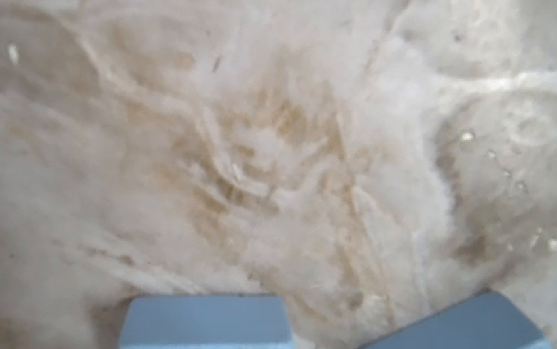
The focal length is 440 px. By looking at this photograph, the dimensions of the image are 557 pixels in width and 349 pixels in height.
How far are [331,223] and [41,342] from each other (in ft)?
0.198

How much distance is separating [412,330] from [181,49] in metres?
0.065

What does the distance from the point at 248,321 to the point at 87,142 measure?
0.040 metres

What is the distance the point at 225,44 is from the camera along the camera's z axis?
0.230 feet

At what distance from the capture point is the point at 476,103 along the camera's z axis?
0.079m

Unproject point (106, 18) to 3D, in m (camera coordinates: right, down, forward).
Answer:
(-0.027, -0.023, 0.066)

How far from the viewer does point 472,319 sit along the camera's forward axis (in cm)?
8.5

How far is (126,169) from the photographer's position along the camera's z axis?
73 millimetres

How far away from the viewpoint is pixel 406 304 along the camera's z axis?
0.089 m

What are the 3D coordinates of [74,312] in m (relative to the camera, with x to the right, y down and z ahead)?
(-0.040, 0.025, 0.079)

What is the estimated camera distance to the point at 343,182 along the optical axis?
8.0 centimetres

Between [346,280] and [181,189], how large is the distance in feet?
0.115

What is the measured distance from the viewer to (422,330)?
8.8 centimetres

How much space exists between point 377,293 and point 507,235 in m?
0.025

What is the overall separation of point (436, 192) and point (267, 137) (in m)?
0.031

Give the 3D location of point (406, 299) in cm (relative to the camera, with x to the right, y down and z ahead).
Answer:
(2.4, 2.3, 8.8)

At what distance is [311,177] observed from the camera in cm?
7.9

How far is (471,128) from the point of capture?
3.16 inches
